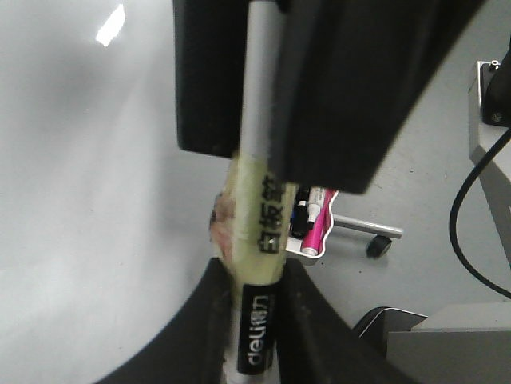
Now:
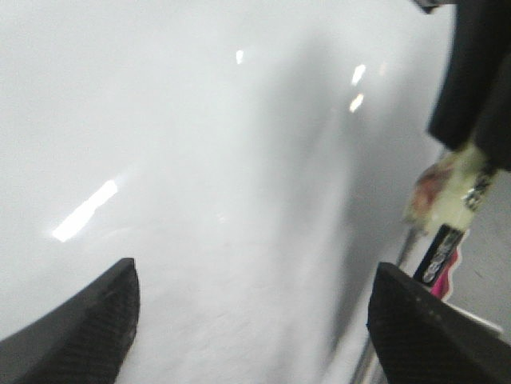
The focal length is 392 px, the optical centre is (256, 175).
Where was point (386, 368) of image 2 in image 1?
on the gripper
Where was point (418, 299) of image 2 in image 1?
on the gripper
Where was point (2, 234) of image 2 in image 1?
out of view
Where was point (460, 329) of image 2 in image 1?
on the gripper
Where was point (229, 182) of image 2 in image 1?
out of view
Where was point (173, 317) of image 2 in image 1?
out of view
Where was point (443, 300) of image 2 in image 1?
[326, 238]
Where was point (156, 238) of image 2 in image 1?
out of view
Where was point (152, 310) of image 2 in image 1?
out of view
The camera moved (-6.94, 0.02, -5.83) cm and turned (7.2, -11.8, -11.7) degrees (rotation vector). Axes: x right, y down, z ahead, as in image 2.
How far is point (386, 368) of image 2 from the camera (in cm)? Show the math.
Same point in image 1: it moves with the camera, so can't triangulate
Depth by eye ~ 10.4 cm
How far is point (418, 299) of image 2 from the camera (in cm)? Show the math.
Same point in image 1: it moves with the camera, so can't triangulate
Depth by eye ~ 9.2 cm
